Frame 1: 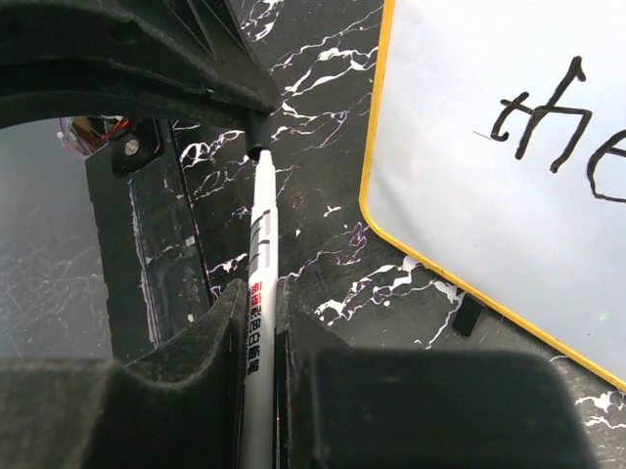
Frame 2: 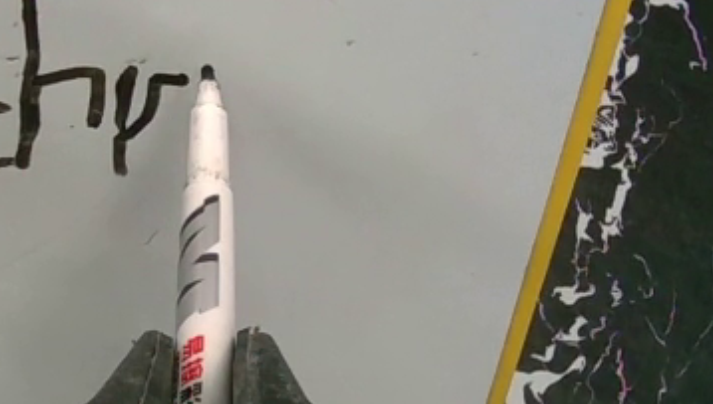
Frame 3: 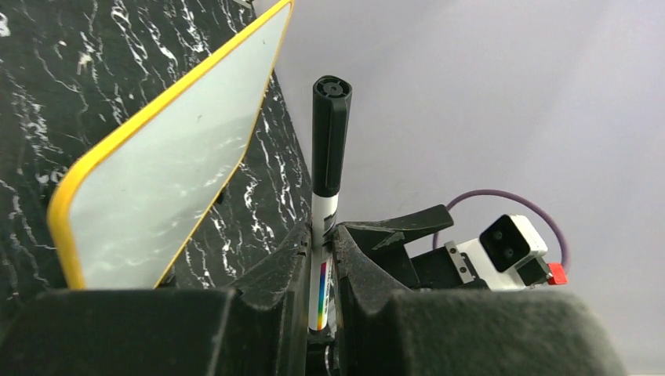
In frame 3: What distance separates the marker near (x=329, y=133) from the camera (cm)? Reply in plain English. Looking through the camera, the marker near (x=329, y=133) is about 10.4 cm away.
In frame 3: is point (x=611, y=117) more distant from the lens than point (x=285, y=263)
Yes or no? Yes
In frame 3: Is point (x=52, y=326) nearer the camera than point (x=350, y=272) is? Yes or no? Yes
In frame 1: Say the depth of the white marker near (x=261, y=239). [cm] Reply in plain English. The z-distance from the camera to the white marker near (x=261, y=239) is 14.7 cm.
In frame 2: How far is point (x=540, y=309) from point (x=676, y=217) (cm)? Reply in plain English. The segment joining point (x=540, y=309) and point (x=676, y=217) has a length of 9.7 cm.
